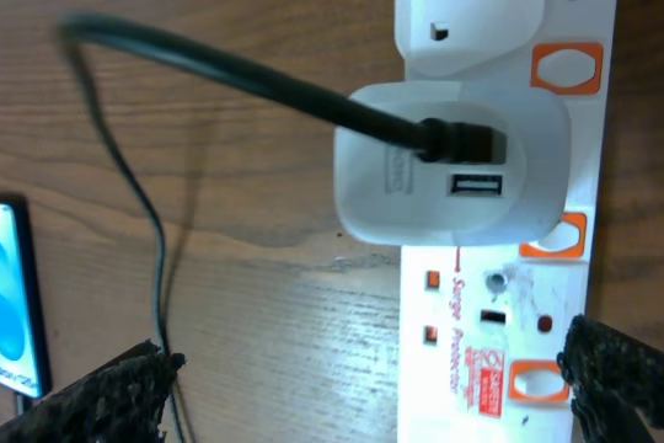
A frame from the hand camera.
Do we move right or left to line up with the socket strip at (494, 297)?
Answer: The socket strip at (494, 297) lies to the gripper's right.
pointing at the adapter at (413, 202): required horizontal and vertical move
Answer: Depth aside, aligning with the adapter at (413, 202) needs a move of 0.8 in to the right and 1.0 in up.
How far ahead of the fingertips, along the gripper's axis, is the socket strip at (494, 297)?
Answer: The fingertips would draw level with the socket strip at (494, 297) after a forward move of 2.0 in.
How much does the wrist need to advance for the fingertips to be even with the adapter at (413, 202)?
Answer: The approach depth from the fingertips to the adapter at (413, 202) is about 1.5 in.
